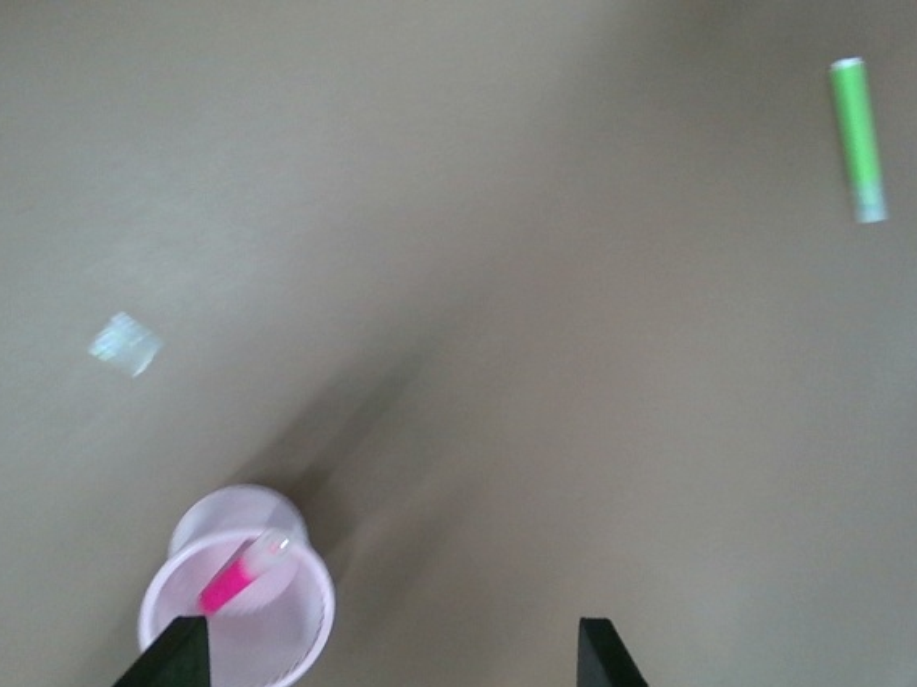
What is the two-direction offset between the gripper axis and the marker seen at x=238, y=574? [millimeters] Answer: 101 left, 55 down
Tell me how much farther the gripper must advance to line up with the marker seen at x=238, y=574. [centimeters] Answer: 18.1
